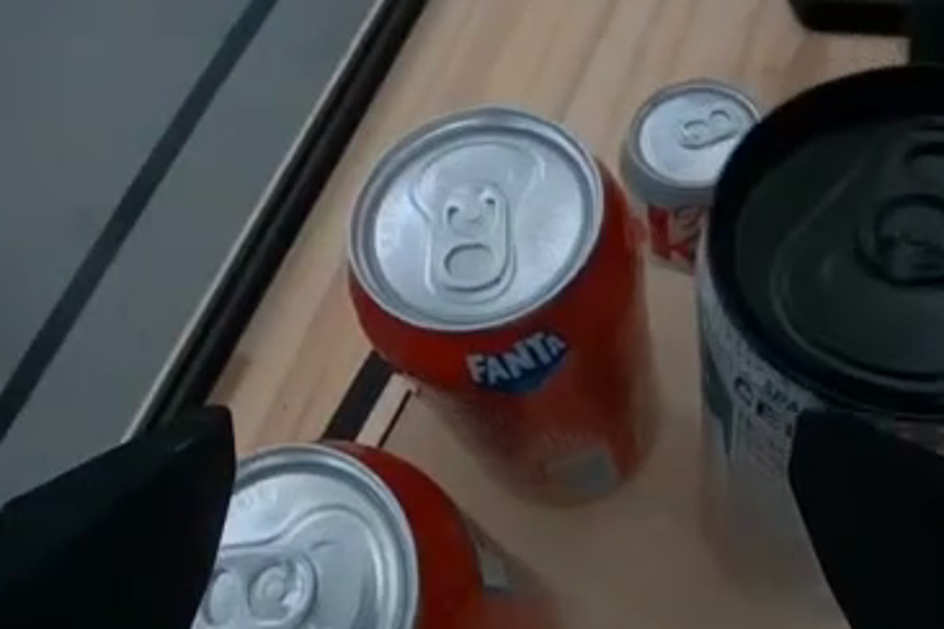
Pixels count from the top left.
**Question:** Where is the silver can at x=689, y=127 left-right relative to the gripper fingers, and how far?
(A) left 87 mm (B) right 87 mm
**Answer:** B

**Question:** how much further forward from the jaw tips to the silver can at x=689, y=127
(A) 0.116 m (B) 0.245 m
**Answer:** B

